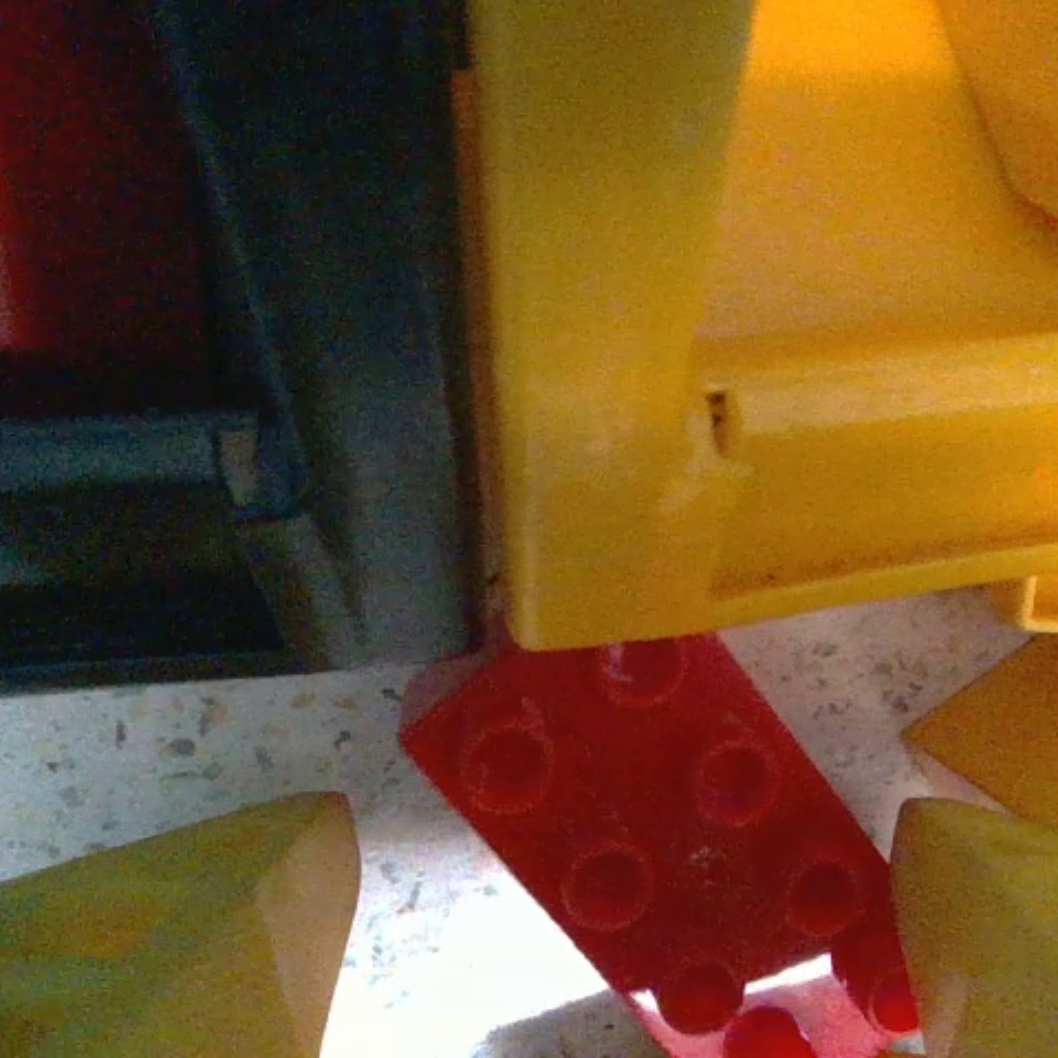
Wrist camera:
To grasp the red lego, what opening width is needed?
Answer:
3 centimeters
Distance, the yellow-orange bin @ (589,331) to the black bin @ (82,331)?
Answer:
4 centimeters
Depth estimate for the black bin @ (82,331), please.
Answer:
6 centimeters
